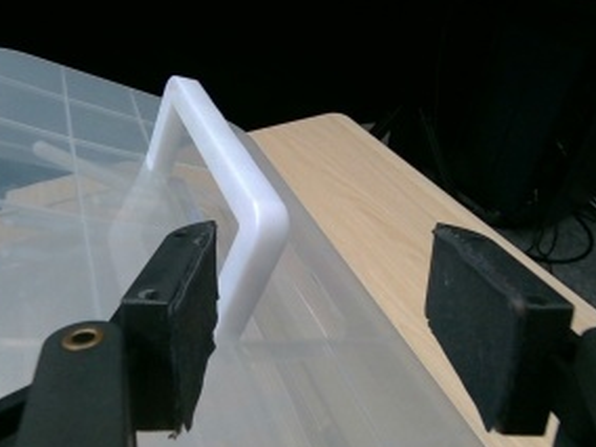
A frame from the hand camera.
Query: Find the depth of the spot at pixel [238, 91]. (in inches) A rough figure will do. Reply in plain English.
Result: Along the camera's viewing axis, the spot at pixel [238, 91] is 48 in out.
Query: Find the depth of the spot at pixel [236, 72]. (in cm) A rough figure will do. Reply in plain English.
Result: The spot at pixel [236, 72] has a depth from the camera of 118 cm.
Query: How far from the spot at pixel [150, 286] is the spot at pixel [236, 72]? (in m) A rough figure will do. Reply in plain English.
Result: The vector from the spot at pixel [236, 72] to the spot at pixel [150, 286] has a length of 1.19 m.
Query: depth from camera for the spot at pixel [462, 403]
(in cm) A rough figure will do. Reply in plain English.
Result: From the lens, the spot at pixel [462, 403] is about 37 cm away.
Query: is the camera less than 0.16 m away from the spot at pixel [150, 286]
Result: Yes
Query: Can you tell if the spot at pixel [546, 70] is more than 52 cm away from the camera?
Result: Yes
